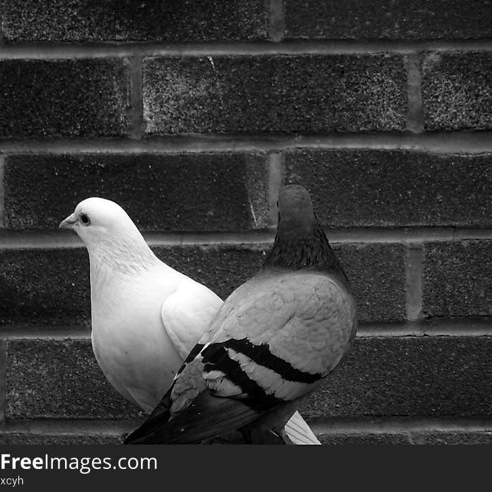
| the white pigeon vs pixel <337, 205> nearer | the white pigeon |
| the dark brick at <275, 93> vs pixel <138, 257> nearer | pixel <138, 257> |
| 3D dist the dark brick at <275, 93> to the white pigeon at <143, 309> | 291 millimeters |
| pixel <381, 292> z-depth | 1037 millimeters |
